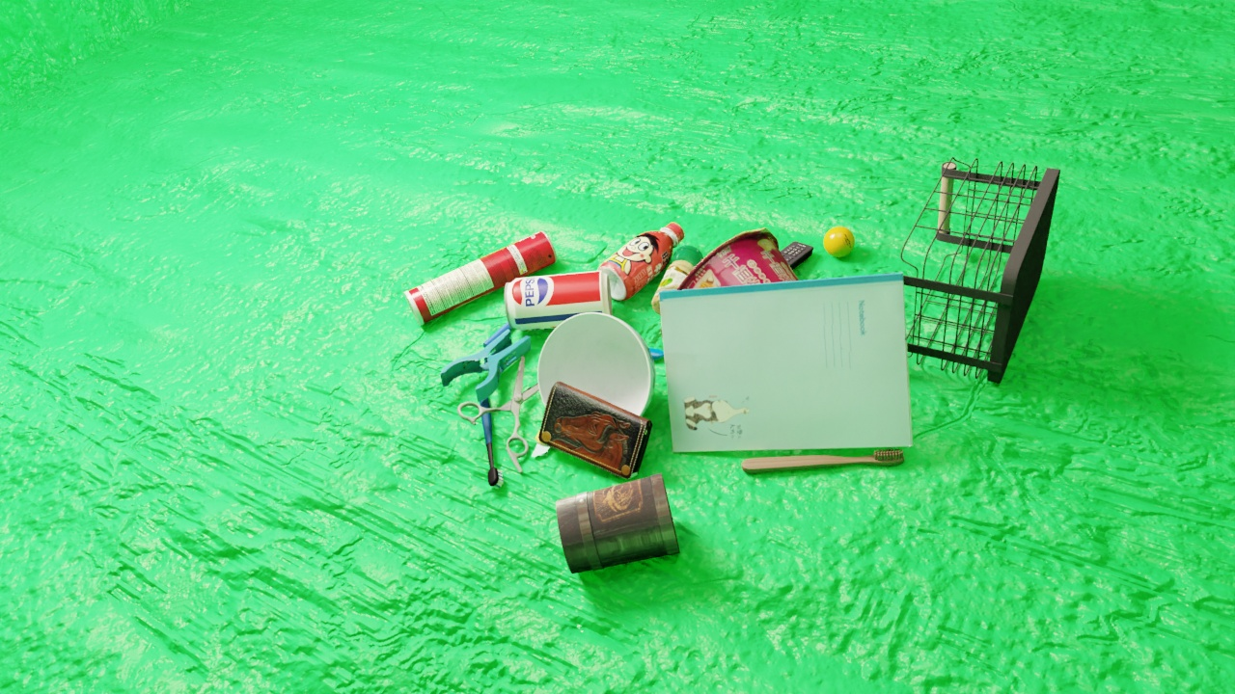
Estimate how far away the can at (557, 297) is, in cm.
115.4
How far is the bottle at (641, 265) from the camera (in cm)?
120.5
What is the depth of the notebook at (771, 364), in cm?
93.1
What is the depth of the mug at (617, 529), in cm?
89.1
